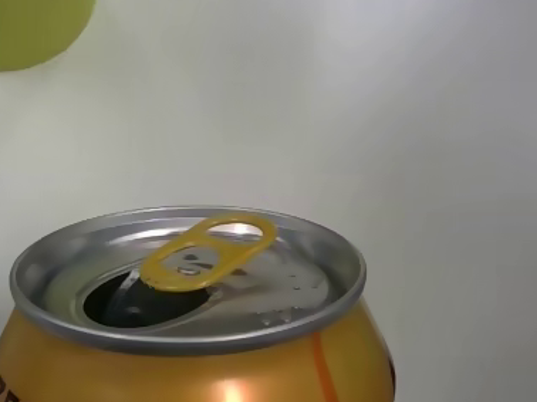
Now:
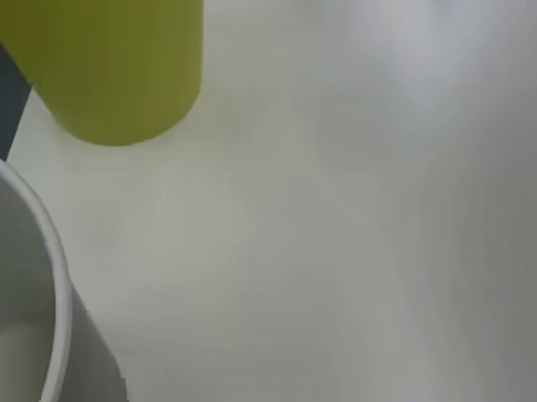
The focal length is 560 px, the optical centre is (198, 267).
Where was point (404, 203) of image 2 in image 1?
[293, 188]
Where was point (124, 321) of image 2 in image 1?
out of view
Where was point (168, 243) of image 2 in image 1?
[26, 198]
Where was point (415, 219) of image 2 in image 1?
[301, 207]
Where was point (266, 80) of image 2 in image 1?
[168, 17]
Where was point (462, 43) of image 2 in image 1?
[388, 12]
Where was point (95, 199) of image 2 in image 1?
out of view
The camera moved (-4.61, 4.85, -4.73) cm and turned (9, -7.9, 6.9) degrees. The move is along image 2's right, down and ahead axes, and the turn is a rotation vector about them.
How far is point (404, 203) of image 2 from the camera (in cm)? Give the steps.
In image 1: (293, 188)
Lens distortion: small
Without the rotation = (293, 188) rotated by (-9, 7.9, -6.9) degrees = (368, 260)
Disparity in y = 260 - 203 = 57 px
Pixels from centre = 260 - 267 = -7 px
Depth = (focal length × move down - pixels from centre × move ahead) / disparity = (560 × 4.85 - (-7) × (-4.73)) / 57 = (2716 - 33.11) / 57 = 2682.89 / 57 = 47.1 cm
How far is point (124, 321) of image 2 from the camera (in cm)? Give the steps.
In image 1: out of view, so can't triangulate
Estimated depth ≈ 46.1 cm
